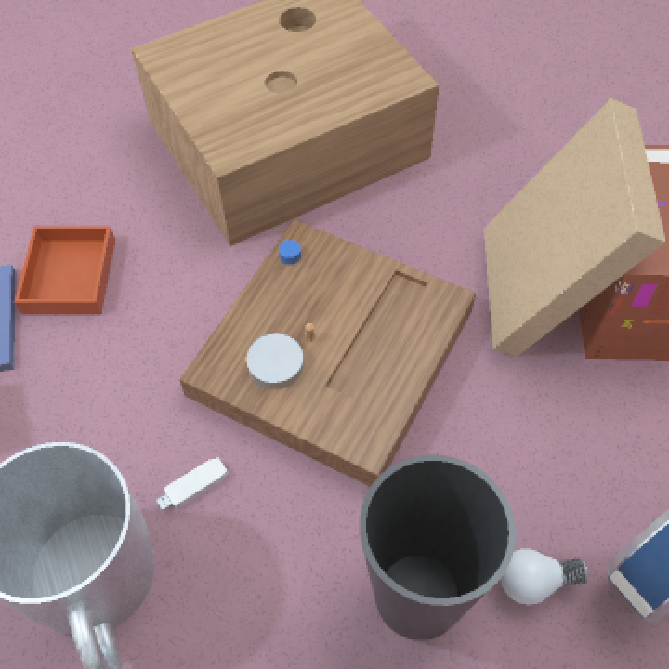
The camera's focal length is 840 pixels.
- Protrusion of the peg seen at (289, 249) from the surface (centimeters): 0.8
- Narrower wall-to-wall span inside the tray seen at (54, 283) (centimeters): 5.0
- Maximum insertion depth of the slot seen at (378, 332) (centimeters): 0.5
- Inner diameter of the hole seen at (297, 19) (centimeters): 2.8
